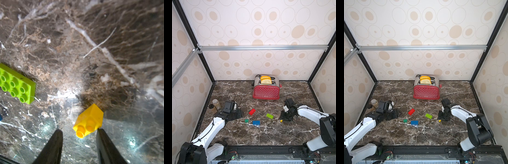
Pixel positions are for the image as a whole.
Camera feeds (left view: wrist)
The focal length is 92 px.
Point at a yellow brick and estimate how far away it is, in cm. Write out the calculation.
Pixel: (88, 120)
Edge pixels: (76, 132), (102, 110)
Span in pixels = sqrt((102 - 76)**2 + (132 - 110)**2) = 34 px
Actual span ~ 3.6 cm
Depth = focal length * actual span / span in pixels = 92 * 3.6 / 34 = 9.7 cm
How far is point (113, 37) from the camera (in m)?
0.077
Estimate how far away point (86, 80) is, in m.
0.099
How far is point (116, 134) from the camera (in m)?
0.112
